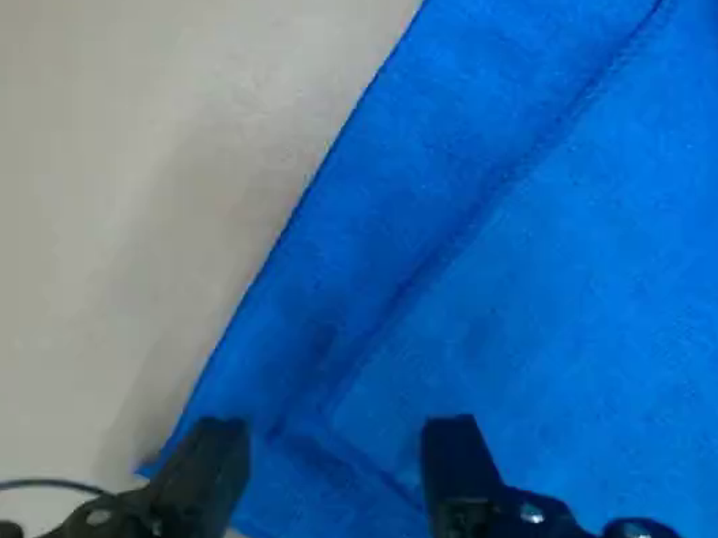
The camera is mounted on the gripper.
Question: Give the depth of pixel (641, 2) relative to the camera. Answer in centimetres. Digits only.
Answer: 16.8

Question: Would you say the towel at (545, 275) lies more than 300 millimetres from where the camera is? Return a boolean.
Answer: False

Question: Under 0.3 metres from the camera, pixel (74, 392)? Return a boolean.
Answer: True

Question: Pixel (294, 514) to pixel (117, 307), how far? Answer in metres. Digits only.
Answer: 0.092

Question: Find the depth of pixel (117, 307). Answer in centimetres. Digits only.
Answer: 17.2

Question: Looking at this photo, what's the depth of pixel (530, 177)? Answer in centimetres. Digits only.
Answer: 17.2

